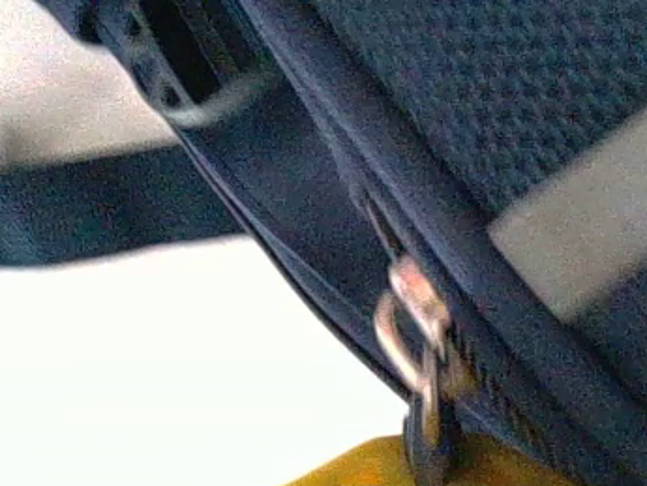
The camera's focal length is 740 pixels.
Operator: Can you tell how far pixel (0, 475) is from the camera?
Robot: around 220 mm
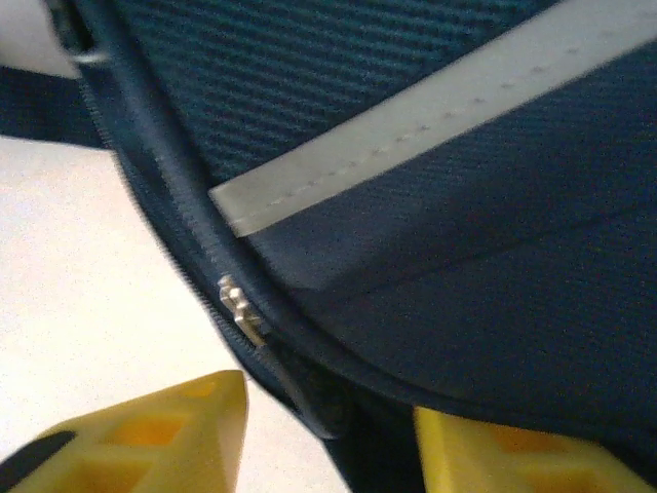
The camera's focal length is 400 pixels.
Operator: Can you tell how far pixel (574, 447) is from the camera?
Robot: around 61 mm
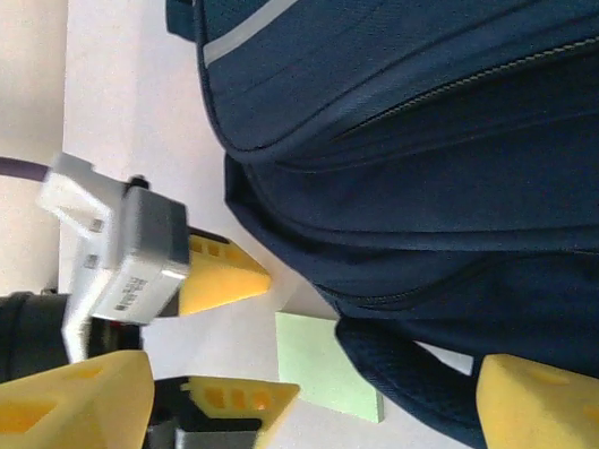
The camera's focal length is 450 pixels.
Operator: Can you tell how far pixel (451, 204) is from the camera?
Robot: around 116 mm
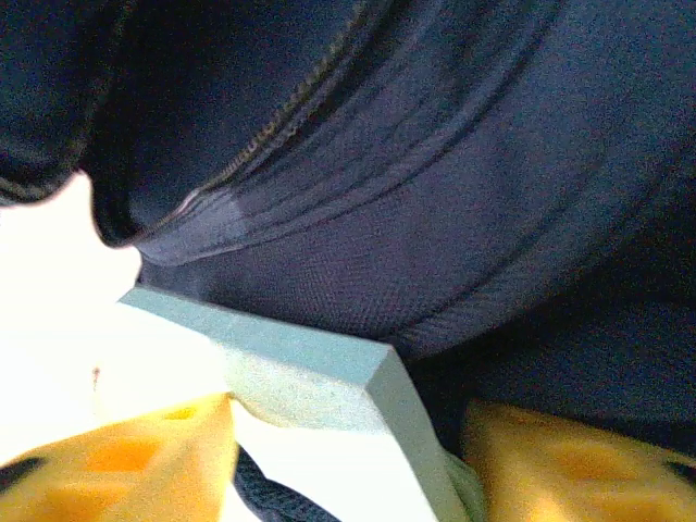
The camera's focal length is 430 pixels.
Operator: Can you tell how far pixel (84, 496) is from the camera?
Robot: around 59 mm
